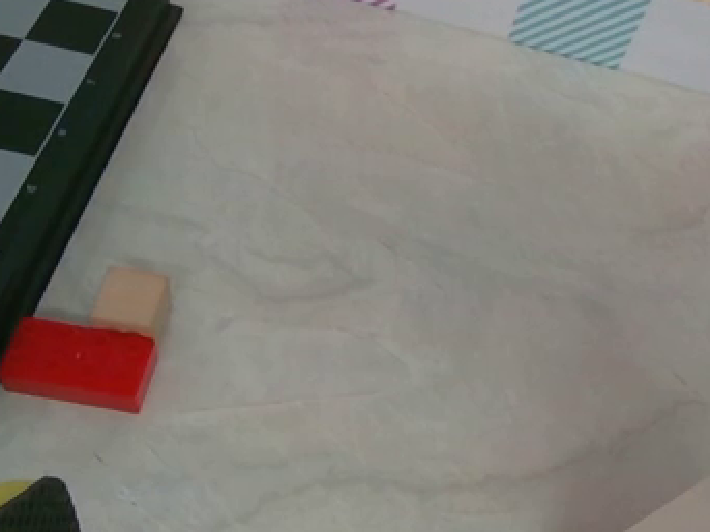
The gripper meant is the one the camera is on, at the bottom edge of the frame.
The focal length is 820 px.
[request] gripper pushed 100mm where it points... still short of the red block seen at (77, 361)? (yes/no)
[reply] Yes.
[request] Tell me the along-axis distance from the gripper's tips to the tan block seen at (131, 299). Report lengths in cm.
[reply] In the gripper's forward direction, the gap from the tips to the tan block seen at (131, 299) measures 27cm.
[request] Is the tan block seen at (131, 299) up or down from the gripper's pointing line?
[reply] In the gripper's own frame, the vertical direction toward the tan block seen at (131, 299) is down.
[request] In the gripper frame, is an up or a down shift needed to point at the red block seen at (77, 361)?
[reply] In the gripper frame, the vertical direction toward the red block seen at (77, 361) is down.
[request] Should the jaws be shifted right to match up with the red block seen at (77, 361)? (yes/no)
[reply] No.
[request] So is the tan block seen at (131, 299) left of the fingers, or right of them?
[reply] Relative to the end effector, the tan block seen at (131, 299) falls on the left.
